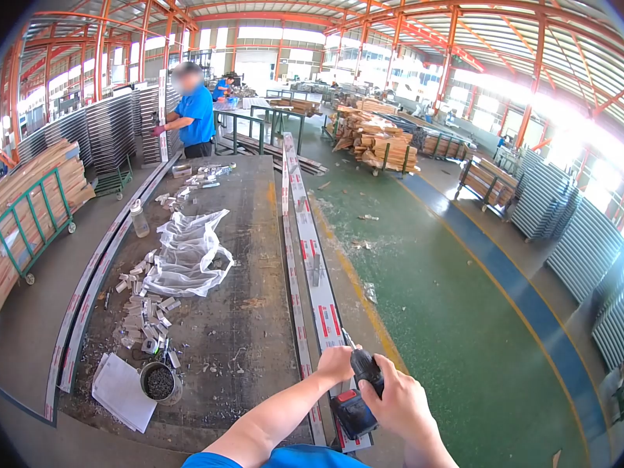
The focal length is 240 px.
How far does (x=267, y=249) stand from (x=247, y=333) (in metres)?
0.520

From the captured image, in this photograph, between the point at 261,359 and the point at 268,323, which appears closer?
the point at 261,359

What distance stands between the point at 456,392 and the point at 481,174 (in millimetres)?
6028

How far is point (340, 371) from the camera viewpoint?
49.8cm

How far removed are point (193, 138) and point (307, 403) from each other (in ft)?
8.860

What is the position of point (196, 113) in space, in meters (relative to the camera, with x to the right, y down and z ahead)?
(-1.262, -1.326, 2.150)

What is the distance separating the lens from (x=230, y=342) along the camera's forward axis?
33.24 inches

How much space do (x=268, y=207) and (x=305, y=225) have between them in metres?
0.689

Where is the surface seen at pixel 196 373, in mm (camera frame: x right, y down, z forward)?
(-435, 510, 702)

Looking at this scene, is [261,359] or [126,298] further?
[126,298]

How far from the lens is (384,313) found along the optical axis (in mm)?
2058

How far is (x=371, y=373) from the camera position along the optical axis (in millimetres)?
332

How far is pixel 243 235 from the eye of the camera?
1.377 metres

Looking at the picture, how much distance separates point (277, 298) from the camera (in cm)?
104.4

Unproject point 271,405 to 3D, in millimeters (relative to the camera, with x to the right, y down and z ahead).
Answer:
(-79, 317, 356)

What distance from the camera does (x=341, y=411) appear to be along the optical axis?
41.0 centimetres

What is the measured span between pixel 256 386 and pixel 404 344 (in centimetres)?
152.0

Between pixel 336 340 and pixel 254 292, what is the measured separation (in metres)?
0.562

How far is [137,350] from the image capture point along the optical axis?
0.705 m

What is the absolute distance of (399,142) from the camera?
15.798 feet
